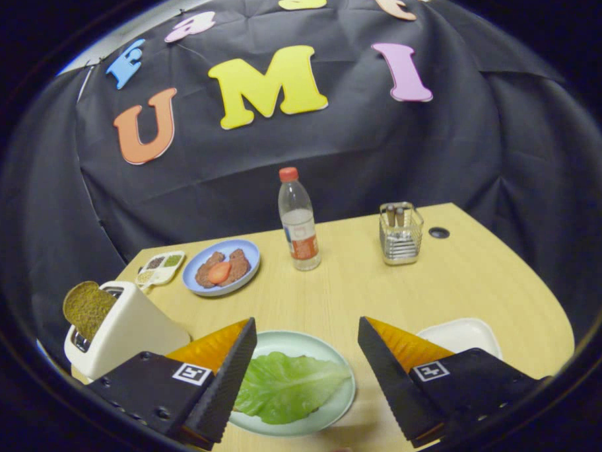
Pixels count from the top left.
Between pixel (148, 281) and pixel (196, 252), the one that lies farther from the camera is pixel (196, 252).
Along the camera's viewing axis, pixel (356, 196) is 28.4 inches out.
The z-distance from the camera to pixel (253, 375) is 8.0 inches.
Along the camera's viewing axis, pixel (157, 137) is 23.3 inches out.
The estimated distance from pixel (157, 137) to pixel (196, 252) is 20.5 inches.
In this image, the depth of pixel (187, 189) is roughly 27.1 inches.
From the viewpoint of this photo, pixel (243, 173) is 26.7 inches away.
